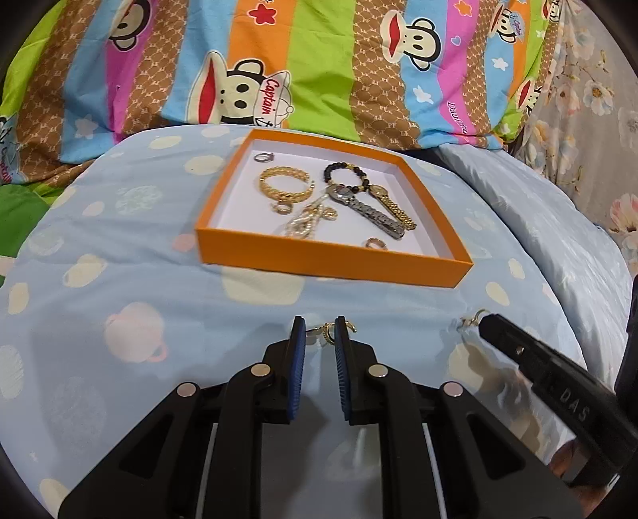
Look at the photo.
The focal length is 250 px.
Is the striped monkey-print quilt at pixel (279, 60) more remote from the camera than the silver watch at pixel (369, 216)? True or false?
true

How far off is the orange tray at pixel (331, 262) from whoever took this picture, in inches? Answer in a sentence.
The distance from the camera to the orange tray at pixel (331, 262) is 6.3 inches.

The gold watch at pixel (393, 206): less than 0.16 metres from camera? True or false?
false

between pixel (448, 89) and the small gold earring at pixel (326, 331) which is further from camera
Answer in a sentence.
Of pixel (448, 89) and the small gold earring at pixel (326, 331), the one farther from the camera is pixel (448, 89).

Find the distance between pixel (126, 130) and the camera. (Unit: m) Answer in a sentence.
In this image, the depth of pixel (126, 130) is roughly 0.344 metres.

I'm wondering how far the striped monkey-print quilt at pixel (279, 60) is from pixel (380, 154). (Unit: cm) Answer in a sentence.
The 3D distance between pixel (380, 154) and the striped monkey-print quilt at pixel (279, 60) comes to 32.0 centimetres.

